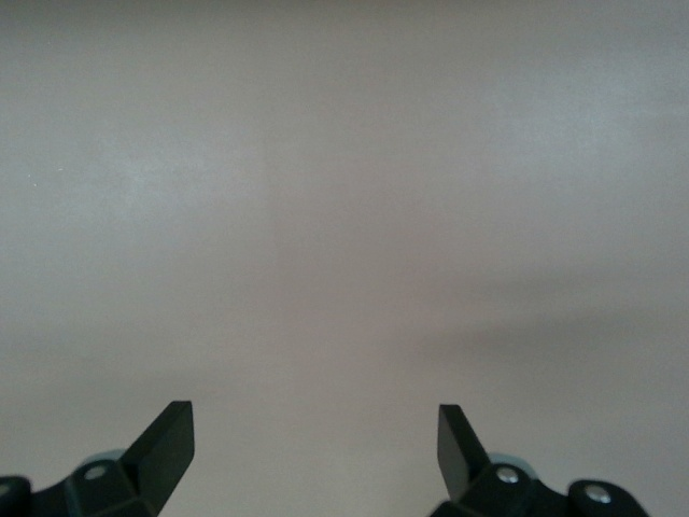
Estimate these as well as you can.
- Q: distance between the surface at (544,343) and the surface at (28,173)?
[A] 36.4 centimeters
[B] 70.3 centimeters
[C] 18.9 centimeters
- [B]
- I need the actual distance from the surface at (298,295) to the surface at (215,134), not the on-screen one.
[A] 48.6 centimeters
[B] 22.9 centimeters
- [B]
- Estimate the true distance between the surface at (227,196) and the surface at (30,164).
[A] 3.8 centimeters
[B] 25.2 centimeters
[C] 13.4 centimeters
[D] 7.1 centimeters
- [B]
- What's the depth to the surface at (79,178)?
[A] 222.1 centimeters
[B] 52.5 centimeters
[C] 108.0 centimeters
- [B]
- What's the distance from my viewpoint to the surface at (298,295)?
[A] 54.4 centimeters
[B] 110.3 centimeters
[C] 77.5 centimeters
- [A]
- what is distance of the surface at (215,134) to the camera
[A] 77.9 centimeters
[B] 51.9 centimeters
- [B]
